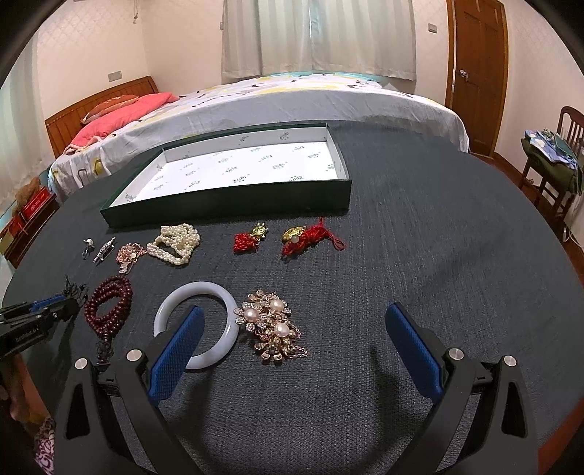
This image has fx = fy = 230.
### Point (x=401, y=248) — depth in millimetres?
about 183mm

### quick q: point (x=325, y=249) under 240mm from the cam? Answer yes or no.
yes

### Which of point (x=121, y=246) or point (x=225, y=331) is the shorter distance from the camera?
point (x=225, y=331)

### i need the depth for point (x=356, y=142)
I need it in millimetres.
about 382mm

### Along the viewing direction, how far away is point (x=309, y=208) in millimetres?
about 226mm

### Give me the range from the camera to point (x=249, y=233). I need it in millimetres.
about 211mm

